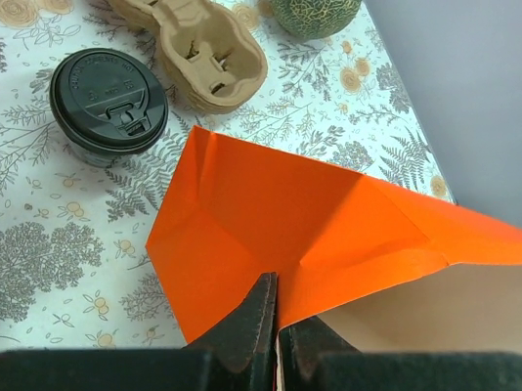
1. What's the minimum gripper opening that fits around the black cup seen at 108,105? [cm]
8.5 cm
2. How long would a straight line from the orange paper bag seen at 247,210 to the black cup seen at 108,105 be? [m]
0.197 m
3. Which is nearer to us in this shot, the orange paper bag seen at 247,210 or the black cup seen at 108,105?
The orange paper bag
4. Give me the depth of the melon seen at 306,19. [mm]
469 mm
